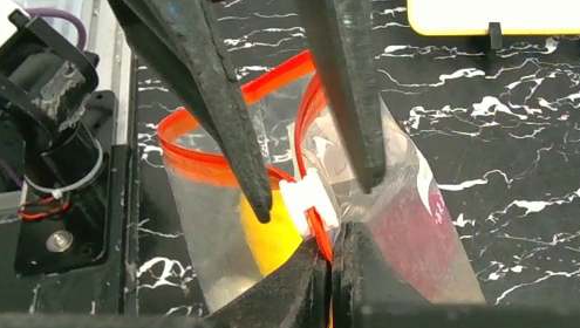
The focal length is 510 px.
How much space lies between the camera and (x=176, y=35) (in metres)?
0.110

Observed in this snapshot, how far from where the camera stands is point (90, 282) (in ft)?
1.401

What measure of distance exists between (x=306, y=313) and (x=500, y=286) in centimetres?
35.4

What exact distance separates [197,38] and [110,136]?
42.5cm

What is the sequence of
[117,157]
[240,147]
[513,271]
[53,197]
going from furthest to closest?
[117,157] > [53,197] > [513,271] > [240,147]

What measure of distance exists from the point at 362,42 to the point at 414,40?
49.3cm

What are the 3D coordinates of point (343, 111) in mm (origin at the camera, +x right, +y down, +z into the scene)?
(14, -13, 128)

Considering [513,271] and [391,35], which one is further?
[391,35]

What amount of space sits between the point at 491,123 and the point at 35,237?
0.427 meters

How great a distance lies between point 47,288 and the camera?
1.398 ft

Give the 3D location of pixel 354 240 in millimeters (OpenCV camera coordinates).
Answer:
(16, 19, 121)

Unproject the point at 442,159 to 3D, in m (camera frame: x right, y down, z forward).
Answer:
(0.146, -0.004, 0.473)

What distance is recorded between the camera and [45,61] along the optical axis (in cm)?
38.9

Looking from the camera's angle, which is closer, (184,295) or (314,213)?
(314,213)

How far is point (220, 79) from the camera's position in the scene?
0.371 feet

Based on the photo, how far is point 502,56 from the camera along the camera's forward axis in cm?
55.5

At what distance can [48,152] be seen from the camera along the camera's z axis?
1.394ft

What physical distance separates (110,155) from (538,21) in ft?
1.532

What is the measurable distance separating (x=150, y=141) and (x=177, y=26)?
41.7cm

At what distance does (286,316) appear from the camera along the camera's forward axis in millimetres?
77

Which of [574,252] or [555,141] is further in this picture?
[555,141]

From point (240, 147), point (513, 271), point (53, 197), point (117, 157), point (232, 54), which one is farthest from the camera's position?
point (232, 54)

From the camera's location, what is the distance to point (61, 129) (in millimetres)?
401
